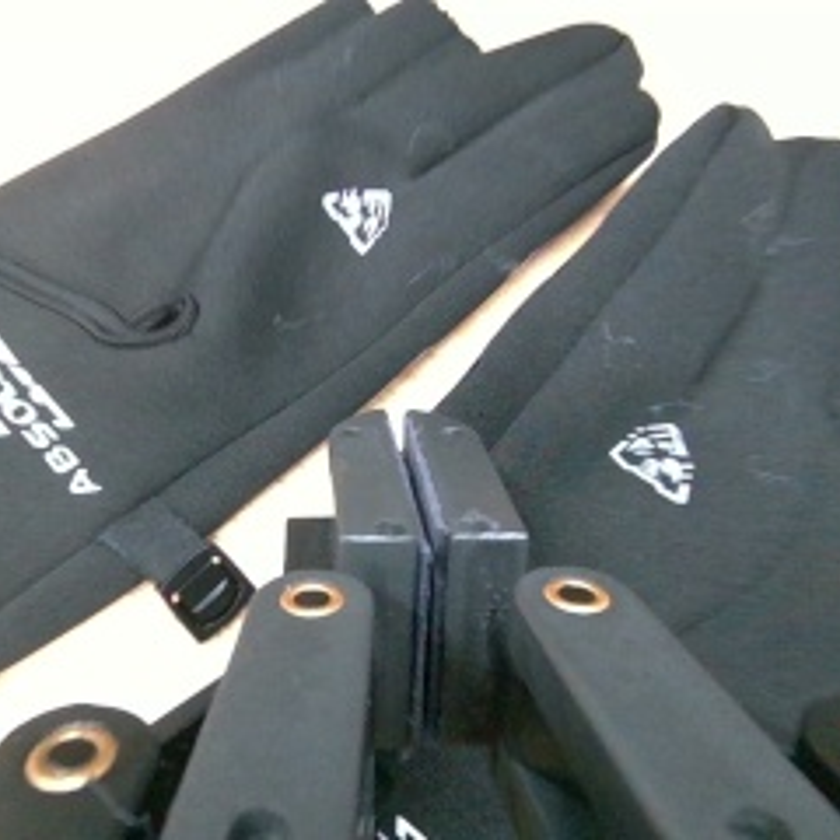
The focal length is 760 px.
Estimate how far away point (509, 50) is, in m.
0.184
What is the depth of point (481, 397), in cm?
14.3
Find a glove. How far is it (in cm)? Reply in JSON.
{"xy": [26, 404], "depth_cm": 13.5}
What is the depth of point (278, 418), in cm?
14.4
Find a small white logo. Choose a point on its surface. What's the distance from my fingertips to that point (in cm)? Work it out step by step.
Where the fingertips would meet: pixel (391, 464), depth ~ 11.2 cm
Small white logo: pixel (649, 453), depth ~ 13.4 cm
Forward = object depth - fingertip depth = 13.4 - 11.2 = 2.2 cm
Right of the fingertips ~ 4.7 cm
Down from the fingertips ~ -0.1 cm
Straight-line distance = sqrt(forward**2 + right**2 + down**2) = sqrt(2.2**2 + 4.7**2 + (-0.1)**2) = 5.2 cm
